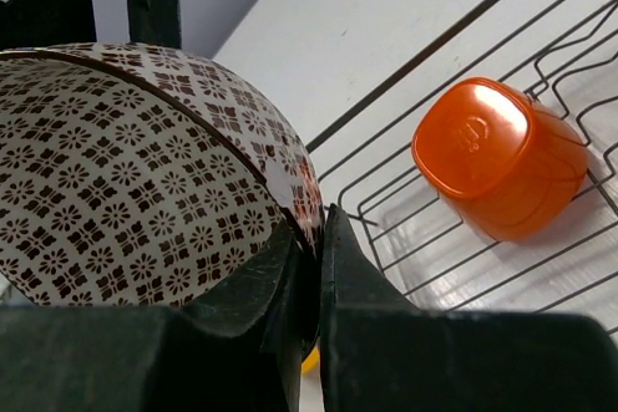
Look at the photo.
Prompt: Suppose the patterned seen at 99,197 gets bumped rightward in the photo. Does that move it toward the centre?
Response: yes

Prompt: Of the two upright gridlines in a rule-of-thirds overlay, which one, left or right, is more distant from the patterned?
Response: right

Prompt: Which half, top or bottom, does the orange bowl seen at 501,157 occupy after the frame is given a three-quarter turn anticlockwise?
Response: bottom

